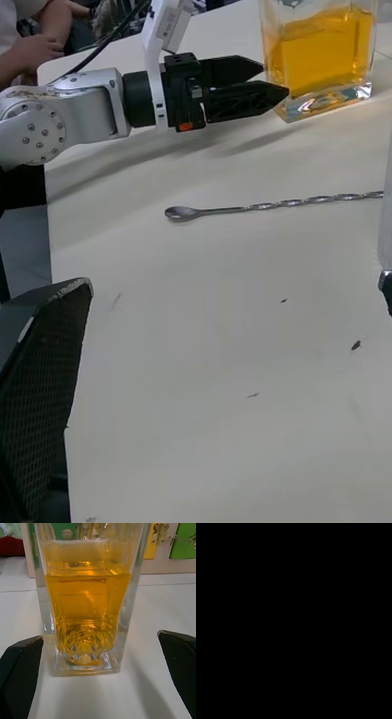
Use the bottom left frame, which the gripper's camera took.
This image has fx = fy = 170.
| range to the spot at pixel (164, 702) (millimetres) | 113 |
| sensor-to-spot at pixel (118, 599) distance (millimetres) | 113 |
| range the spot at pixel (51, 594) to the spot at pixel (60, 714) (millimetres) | 73 |
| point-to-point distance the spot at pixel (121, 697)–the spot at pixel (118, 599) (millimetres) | 65 |
